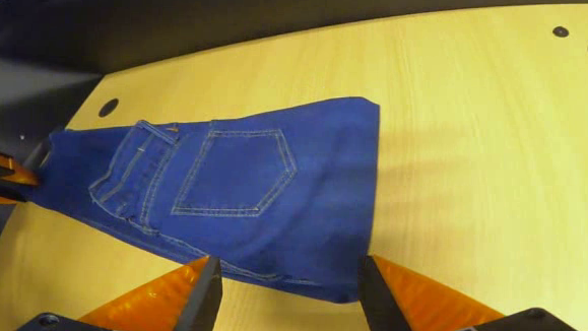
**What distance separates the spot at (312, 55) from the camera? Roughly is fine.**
0.45 meters.

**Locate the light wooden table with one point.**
(520, 153)

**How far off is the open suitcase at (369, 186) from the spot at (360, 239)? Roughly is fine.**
No open suitcase in this image.

